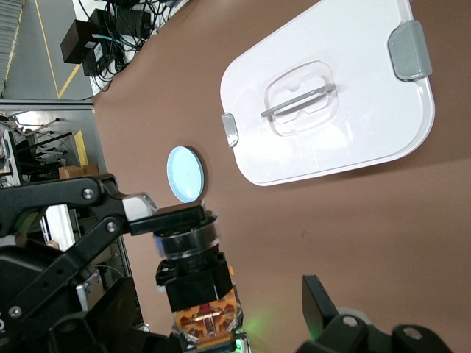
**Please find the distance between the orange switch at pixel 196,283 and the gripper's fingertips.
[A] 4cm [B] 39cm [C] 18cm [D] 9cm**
A

